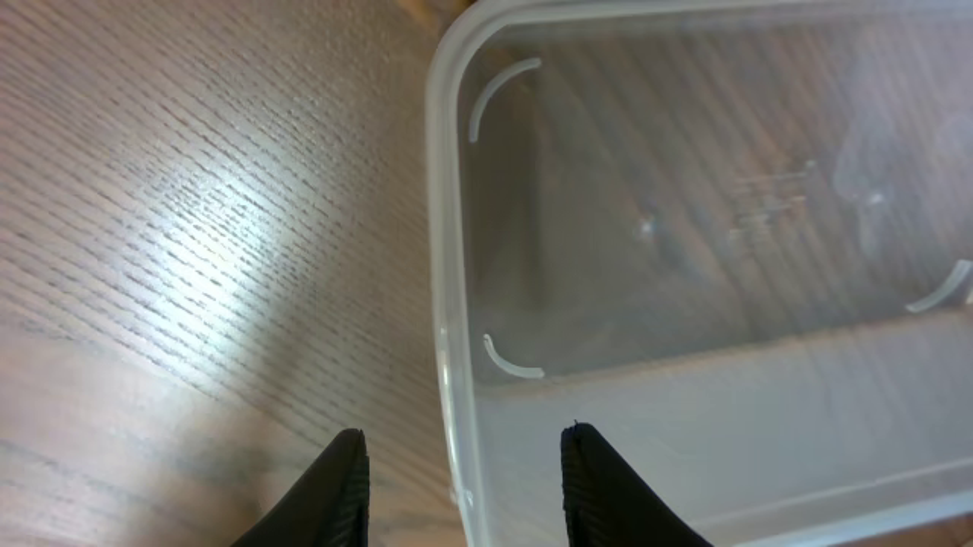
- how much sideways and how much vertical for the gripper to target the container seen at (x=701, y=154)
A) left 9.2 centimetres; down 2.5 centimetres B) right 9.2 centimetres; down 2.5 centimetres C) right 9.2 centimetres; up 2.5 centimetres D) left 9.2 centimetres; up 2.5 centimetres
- C)
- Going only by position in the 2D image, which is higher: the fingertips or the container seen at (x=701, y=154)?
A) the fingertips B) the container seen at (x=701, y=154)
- B)
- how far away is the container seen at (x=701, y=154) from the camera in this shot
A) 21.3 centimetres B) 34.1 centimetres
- A)
